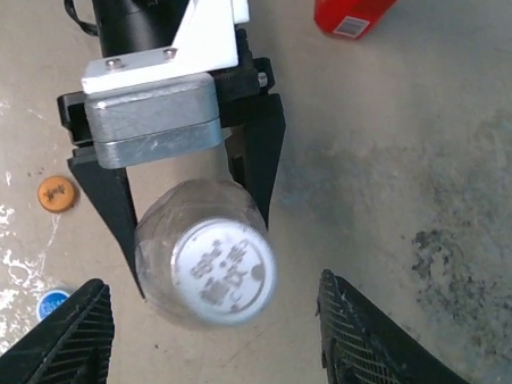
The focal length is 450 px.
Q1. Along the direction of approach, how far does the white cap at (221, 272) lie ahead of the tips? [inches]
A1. 1.0 inches.

